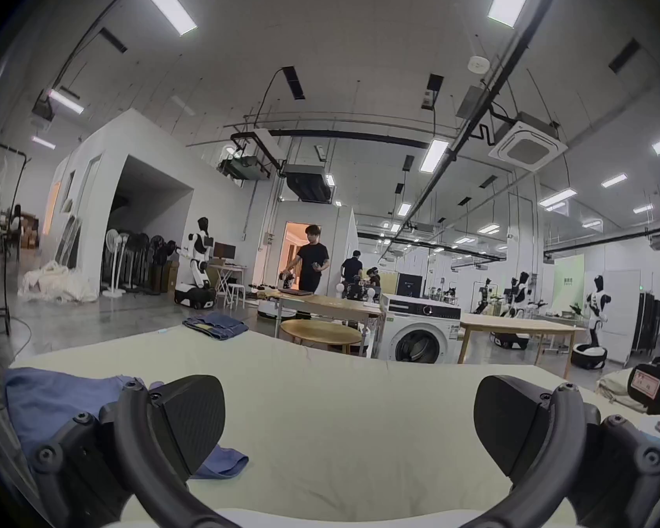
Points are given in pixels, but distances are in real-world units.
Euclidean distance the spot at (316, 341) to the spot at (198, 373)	114.1 cm
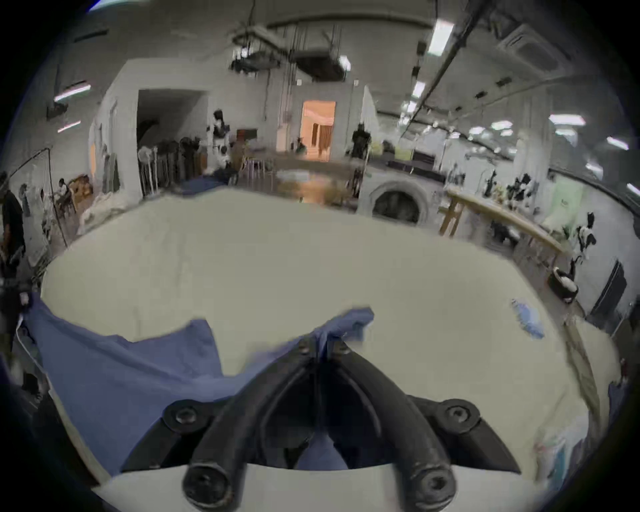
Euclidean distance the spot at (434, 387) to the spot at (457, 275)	40.4 cm
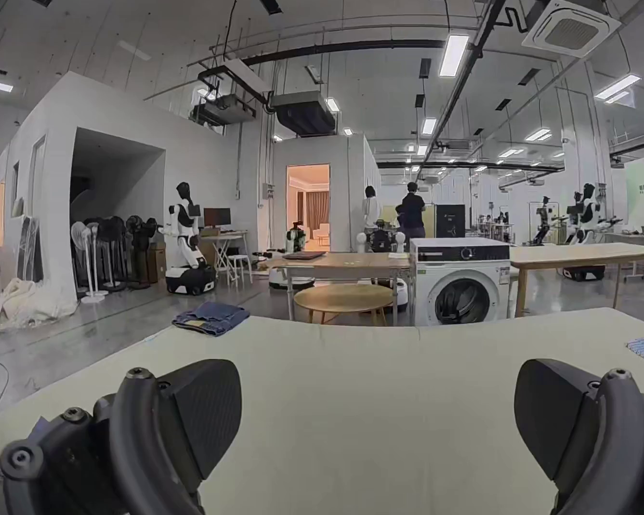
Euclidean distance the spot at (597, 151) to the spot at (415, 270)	665.1 cm
